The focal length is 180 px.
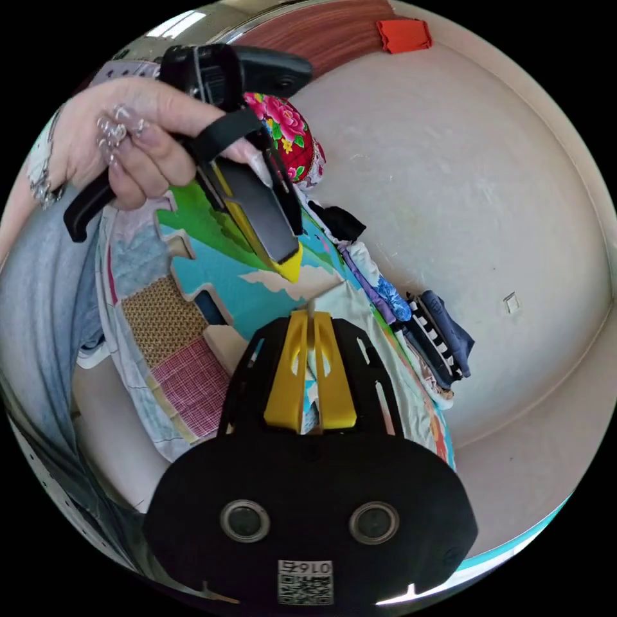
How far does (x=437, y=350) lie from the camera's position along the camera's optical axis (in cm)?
74.8

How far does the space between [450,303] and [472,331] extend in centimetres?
29.0

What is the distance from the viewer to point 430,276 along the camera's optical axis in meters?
1.072

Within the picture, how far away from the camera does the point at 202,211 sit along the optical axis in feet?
0.811

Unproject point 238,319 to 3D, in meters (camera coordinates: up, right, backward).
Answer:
(-0.005, -0.086, -0.205)

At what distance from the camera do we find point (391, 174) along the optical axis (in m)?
0.968

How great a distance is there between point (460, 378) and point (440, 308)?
37.4 centimetres

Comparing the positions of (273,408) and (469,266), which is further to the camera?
(469,266)

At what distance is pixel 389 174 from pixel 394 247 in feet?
1.764

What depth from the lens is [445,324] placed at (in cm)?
74.0

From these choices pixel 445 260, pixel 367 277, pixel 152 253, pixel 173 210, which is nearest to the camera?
pixel 152 253

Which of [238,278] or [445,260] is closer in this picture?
[238,278]

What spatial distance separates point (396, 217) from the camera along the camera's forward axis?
1.057m

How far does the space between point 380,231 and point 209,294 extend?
1252 mm

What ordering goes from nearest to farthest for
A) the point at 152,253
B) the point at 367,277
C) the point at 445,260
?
the point at 152,253
the point at 367,277
the point at 445,260

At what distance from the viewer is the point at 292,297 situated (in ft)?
1.006

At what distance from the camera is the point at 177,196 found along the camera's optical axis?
214mm

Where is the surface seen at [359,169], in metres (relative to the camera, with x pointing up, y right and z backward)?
(1.053, 0.359, -1.042)

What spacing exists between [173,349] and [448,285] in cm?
142.5

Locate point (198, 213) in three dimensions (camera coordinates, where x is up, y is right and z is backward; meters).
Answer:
(0.166, -0.184, -0.238)

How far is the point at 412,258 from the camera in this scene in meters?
1.093

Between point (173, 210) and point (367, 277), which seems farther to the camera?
point (367, 277)

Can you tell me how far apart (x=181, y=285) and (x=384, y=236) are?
4.186ft
